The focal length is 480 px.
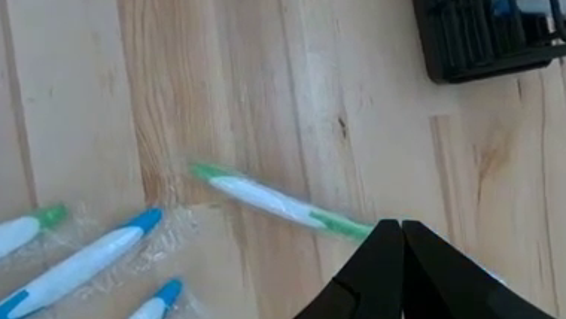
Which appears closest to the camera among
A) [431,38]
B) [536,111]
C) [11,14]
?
[11,14]

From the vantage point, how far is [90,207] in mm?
235

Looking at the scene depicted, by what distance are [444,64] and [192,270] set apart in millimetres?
169

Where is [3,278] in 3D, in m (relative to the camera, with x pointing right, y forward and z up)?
(-0.117, 0.225, -0.050)

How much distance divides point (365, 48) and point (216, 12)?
0.263 ft

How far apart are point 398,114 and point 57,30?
0.561 ft

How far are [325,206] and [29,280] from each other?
138mm

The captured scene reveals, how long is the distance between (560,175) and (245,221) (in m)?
0.200

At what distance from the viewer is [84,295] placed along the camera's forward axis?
9.17 inches

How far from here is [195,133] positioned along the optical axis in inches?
9.63

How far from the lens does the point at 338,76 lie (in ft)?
0.851

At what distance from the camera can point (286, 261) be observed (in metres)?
0.252

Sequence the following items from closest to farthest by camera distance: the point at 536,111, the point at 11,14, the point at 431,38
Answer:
the point at 11,14
the point at 431,38
the point at 536,111

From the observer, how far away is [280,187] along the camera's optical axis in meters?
0.252

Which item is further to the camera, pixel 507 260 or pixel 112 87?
pixel 507 260

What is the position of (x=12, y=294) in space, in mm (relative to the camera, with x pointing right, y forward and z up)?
(-114, 225, -58)

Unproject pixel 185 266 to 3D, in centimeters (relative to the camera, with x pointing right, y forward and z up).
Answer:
(-4.6, 24.2, -5.1)

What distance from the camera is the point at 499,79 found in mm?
279

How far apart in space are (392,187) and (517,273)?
0.327 feet

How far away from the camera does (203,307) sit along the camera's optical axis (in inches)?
9.57

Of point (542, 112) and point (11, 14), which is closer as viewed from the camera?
point (11, 14)

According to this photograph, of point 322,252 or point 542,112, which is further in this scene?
point 542,112

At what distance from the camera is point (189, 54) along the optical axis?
0.245 m
